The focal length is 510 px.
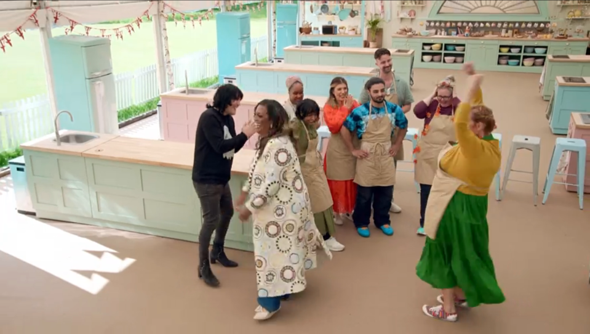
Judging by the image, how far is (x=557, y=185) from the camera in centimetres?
597

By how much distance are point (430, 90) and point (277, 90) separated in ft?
13.8

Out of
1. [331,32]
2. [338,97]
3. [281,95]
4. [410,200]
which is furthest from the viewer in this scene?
[331,32]

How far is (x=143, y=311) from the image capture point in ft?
11.8

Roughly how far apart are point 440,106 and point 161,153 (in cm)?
248

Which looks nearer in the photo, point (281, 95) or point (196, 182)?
point (196, 182)

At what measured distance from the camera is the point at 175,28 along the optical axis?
15828mm

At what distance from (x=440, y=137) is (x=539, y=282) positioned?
1364 millimetres

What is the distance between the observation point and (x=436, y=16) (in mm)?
14828

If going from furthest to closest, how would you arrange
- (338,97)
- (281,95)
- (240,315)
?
(281,95) > (338,97) > (240,315)

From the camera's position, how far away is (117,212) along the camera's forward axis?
471 centimetres

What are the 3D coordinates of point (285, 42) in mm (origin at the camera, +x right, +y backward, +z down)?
(-266, -14625, -3590)

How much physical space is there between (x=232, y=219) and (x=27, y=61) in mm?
7434

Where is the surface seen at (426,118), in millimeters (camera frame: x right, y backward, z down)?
(1133, -4367, -421)

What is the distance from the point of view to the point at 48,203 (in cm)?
495

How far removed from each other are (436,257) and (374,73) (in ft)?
17.1

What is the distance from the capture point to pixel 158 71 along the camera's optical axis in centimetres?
940

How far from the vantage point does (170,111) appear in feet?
23.3

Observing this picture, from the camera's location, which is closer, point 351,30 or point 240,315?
point 240,315

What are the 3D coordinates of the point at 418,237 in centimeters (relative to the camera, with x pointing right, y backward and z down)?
(114, -468, 65)

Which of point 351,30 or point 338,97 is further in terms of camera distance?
point 351,30

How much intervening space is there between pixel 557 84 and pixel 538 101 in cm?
239

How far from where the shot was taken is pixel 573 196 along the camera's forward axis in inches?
222
